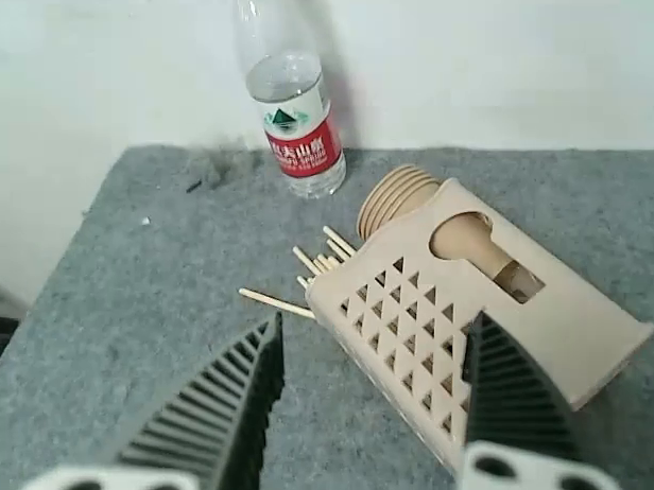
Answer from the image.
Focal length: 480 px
1. Estimate the camera's range to the red label seen at (305, 152). Measure in centimeters. Just the number.
42.0
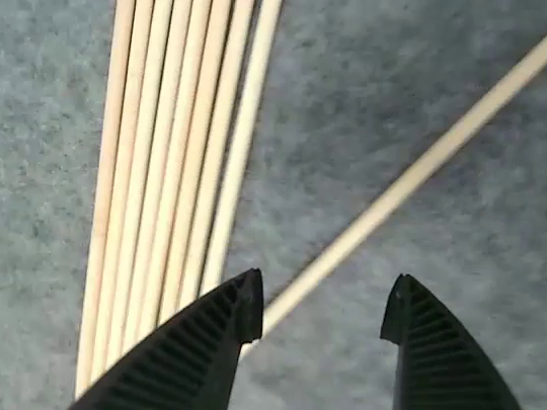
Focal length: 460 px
2. Estimate the camera's range to the stray chopstick seen at (417, 170). Measure in centimeters. Just the number.
15.2
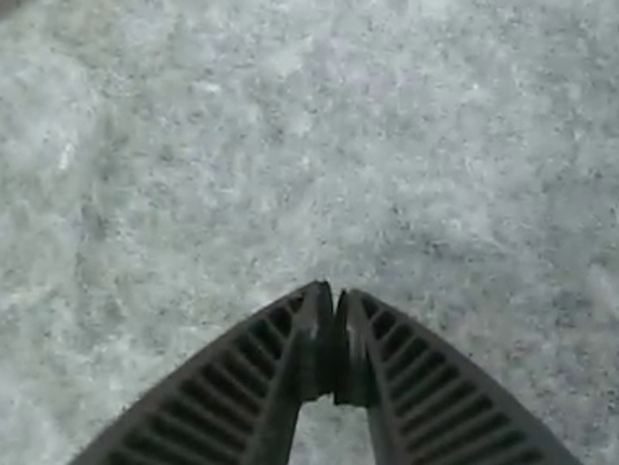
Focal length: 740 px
3. Estimate the camera's range to point (554, 246). Measure in centimeters. Just the number.
16.4
